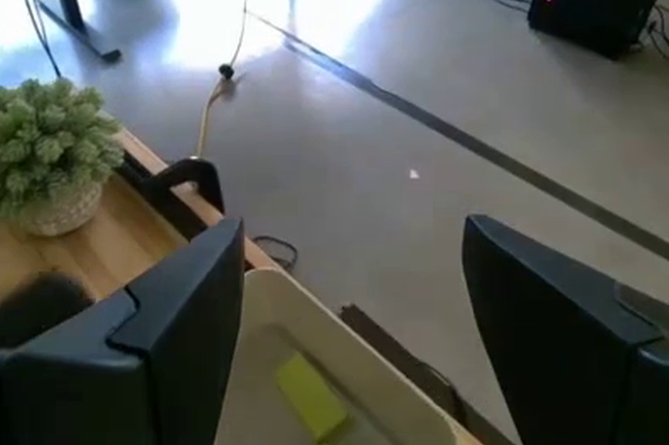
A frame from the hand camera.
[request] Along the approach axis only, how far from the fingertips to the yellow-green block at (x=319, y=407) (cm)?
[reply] 22.1 cm
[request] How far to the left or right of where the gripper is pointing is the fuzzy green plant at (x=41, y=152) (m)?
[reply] left 0.246 m
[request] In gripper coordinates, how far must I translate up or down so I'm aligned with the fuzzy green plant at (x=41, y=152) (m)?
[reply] down 0.118 m
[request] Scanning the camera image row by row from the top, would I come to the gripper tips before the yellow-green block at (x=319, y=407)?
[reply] yes
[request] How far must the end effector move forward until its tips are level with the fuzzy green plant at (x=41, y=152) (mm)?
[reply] 345 mm
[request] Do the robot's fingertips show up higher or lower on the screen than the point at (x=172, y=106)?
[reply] lower
